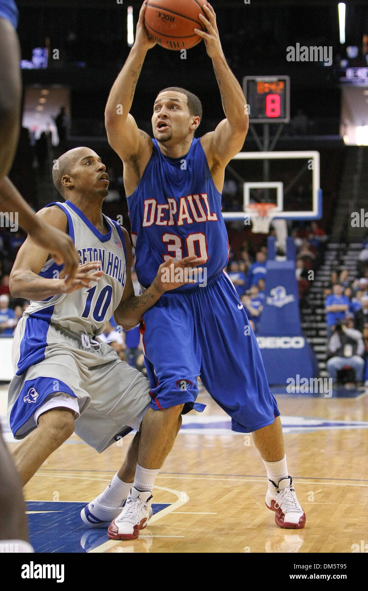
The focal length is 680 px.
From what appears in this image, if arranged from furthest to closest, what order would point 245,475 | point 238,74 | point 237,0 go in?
point 238,74 → point 237,0 → point 245,475

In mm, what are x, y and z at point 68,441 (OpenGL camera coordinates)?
(-1290, -1637, -7578)

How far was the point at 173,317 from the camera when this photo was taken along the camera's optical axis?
3.76 m

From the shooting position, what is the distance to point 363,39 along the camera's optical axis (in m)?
21.9

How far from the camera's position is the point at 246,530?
3.74 meters

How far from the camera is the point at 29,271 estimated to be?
338 centimetres

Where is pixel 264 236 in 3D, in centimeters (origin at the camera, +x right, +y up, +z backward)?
(234, 172, -1967)

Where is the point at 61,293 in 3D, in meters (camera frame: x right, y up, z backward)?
(-0.62, 0.01, -3.43)

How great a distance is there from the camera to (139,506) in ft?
12.0

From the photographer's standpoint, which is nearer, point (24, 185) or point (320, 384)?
point (320, 384)

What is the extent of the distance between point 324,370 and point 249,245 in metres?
4.48

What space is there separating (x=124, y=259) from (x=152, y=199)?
0.40 metres

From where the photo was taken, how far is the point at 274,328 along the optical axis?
12.5 metres

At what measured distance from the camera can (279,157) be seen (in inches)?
492

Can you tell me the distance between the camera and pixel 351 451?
21.1ft

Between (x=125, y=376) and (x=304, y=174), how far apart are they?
18.7 metres

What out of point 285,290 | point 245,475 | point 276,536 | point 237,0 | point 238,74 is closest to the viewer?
point 276,536

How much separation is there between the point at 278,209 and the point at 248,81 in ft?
8.45

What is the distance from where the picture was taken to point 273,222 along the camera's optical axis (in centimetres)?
1536

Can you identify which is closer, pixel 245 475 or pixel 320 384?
pixel 245 475

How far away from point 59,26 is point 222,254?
2094 cm

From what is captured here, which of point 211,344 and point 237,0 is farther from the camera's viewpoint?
point 237,0

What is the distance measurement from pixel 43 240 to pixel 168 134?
1.83 m
